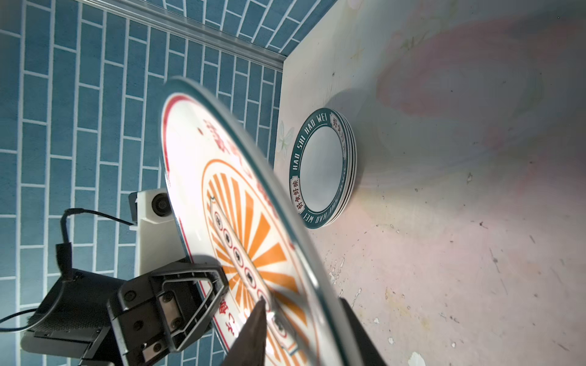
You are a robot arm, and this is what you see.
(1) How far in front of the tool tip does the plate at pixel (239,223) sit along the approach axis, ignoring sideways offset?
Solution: 0.024 m in the pointing direction.
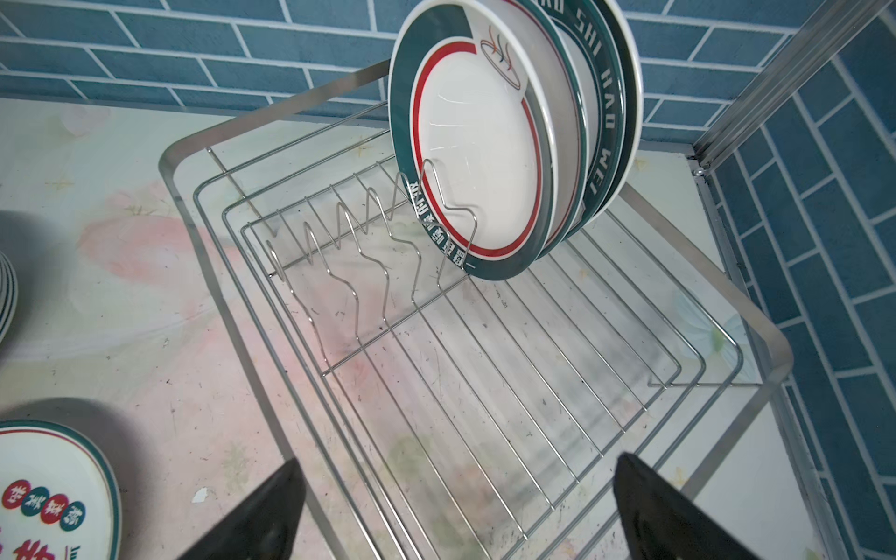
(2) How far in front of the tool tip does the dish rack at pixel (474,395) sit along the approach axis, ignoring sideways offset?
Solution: 0.169 m in the pointing direction.
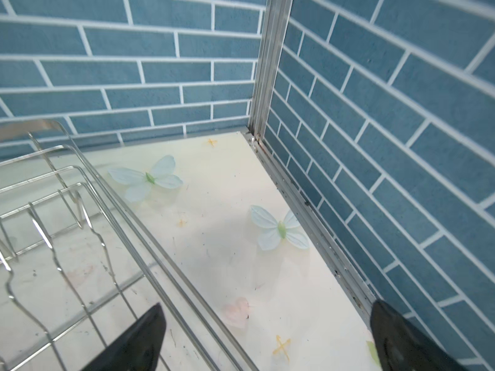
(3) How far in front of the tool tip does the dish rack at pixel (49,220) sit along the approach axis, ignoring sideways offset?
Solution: 0.181 m in the pointing direction.
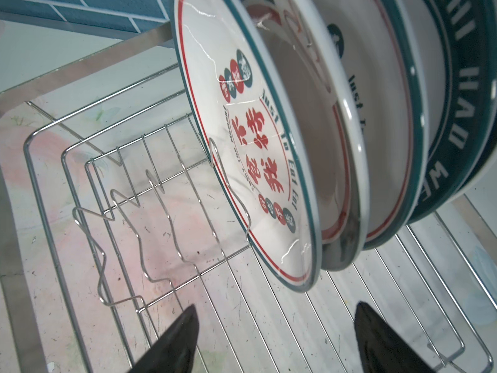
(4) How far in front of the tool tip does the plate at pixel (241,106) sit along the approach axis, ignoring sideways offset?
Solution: 0.097 m in the pointing direction.
